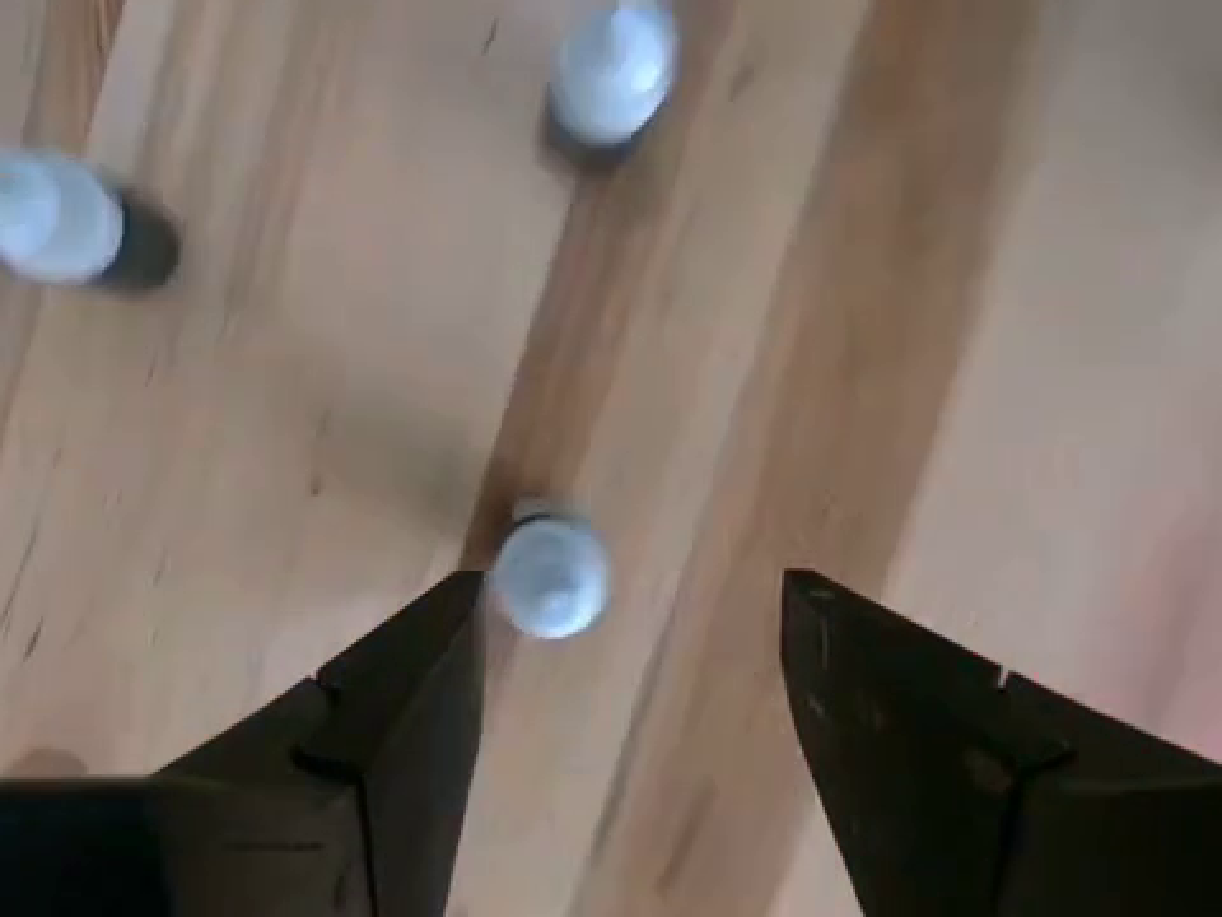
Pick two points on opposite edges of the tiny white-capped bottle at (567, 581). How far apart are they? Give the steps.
True size ≈ 2.0 cm
Edges: (497, 552), (610, 599)
Size in the image = √((610 − 497)² + (599 − 552)²) = 122 px
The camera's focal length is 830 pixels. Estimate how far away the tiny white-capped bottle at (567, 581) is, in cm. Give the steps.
Distance = focal length × true size ÷ size in the image = 830 × 2.0 ÷ 122 = 13.6 cm
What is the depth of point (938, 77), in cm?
16.6
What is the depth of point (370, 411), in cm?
16.0
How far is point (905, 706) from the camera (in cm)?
7.4
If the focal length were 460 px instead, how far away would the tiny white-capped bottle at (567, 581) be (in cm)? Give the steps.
Distance = focal length × true size ÷ size in the image = 460 × 2.0 ÷ 122 = 7.5 cm
